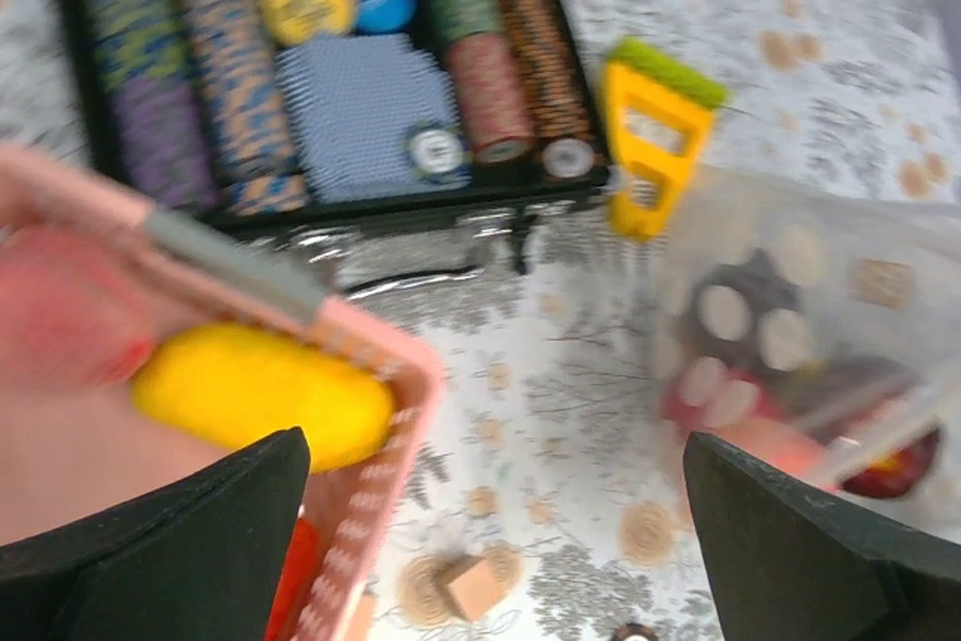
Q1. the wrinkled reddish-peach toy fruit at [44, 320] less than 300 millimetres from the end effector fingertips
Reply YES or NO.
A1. YES

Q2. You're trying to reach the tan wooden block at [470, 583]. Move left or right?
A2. left

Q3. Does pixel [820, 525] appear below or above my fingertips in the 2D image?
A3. below

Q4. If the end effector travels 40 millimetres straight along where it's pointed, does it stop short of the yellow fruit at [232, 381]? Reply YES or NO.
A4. YES

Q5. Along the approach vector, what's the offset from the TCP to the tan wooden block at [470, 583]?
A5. approx. 50 millimetres

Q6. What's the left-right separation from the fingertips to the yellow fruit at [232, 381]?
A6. left: 120 millimetres

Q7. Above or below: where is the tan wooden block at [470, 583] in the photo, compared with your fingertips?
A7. below

